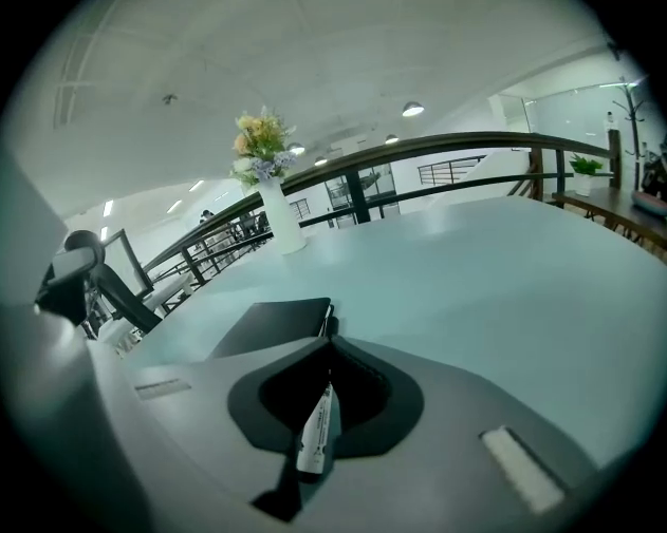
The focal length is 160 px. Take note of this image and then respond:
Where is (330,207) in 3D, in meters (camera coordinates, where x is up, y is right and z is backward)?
(2.387, -0.127, -6.202)

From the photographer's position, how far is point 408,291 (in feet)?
0.643

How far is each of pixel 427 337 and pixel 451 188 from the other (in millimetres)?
815

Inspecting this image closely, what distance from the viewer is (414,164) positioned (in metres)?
4.996

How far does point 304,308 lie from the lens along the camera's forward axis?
0.209 metres

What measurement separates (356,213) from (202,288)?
72.4 centimetres

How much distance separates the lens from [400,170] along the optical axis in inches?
207.96

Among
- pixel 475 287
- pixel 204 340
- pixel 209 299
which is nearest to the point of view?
pixel 475 287

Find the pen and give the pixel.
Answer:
(317, 420)

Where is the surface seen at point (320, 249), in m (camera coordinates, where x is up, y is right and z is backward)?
(0.048, -0.036, -0.447)

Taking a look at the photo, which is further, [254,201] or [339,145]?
[339,145]

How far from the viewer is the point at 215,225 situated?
2.896 ft

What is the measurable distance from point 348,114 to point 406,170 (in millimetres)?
2944

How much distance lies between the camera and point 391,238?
37.1 cm

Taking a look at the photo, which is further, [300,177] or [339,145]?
[339,145]

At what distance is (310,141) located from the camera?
4.330m

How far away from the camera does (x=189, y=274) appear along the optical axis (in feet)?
3.308

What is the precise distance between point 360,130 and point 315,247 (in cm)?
592.5

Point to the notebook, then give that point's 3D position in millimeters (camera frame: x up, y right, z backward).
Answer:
(273, 324), at (-77, -79, -199)
